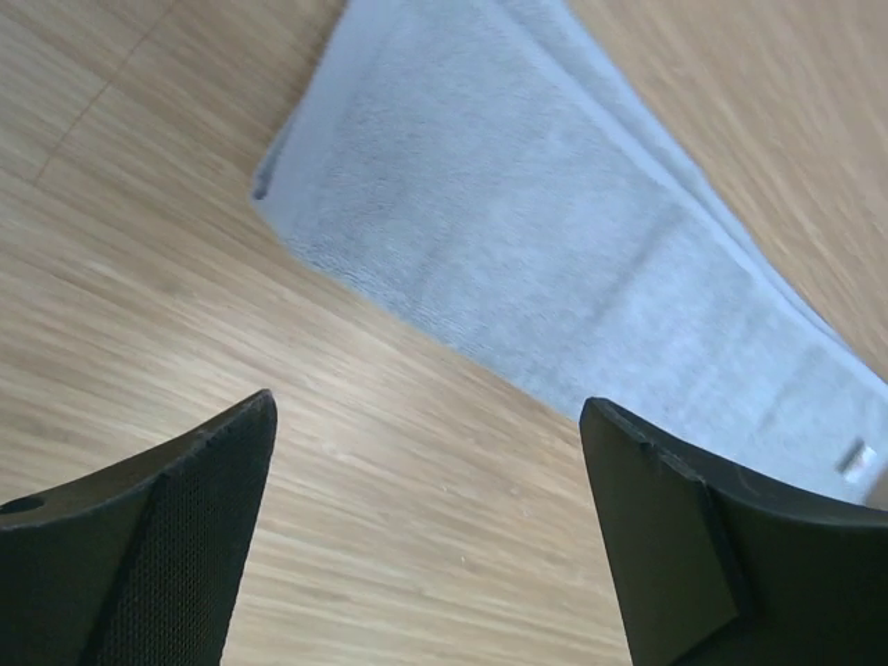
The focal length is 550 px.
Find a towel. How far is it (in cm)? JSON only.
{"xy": [466, 165], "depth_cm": 21.6}
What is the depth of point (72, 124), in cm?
16.4
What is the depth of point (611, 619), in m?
0.380
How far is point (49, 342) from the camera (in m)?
0.183
